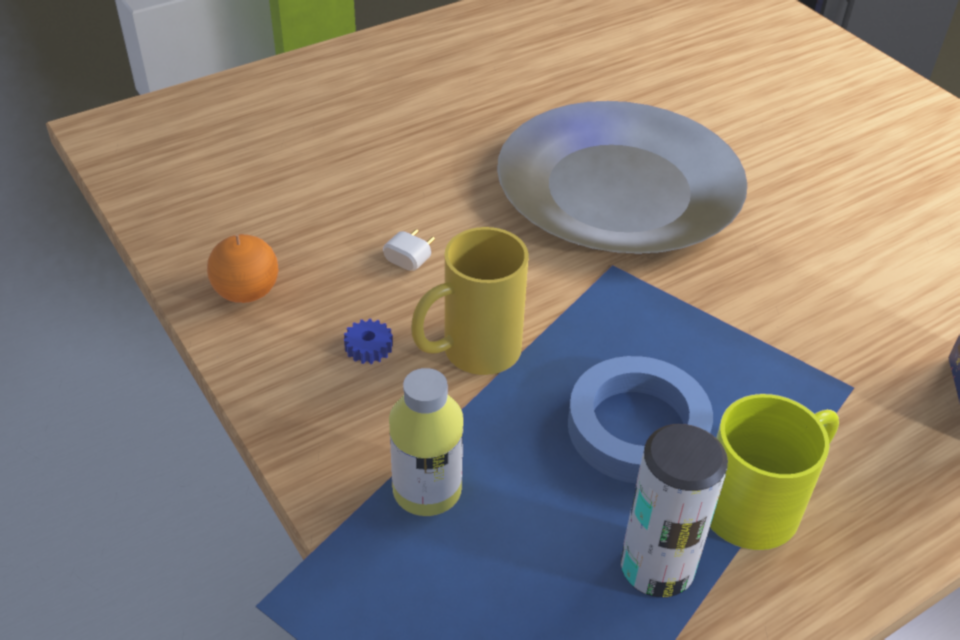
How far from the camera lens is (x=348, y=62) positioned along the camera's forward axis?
1.244 metres

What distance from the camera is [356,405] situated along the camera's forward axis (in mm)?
878

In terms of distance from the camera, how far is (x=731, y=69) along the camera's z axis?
1.254 meters

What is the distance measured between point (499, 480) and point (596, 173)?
0.400 metres

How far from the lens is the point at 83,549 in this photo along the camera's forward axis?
160.6 centimetres

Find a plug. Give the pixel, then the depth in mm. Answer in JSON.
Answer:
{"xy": [407, 250], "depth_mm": 981}

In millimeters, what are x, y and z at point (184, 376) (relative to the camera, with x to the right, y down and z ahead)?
(-509, 97, 1854)

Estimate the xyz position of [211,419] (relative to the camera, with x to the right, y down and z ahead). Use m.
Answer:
(-0.446, 0.165, 1.788)

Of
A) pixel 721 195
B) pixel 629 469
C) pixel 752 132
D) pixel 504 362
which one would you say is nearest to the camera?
pixel 629 469

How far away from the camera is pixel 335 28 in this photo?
7.553 feet

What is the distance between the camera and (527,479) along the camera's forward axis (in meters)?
0.827

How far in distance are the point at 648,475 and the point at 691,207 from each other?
448 millimetres

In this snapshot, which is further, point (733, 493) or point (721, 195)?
point (721, 195)

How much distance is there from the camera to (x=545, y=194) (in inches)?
42.12

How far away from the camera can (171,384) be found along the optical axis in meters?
1.840

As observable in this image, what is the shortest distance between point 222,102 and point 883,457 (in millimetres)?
768

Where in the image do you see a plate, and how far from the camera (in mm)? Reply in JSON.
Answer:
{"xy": [622, 177], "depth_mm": 1096}

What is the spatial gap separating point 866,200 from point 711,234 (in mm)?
195

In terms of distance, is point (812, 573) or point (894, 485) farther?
point (894, 485)
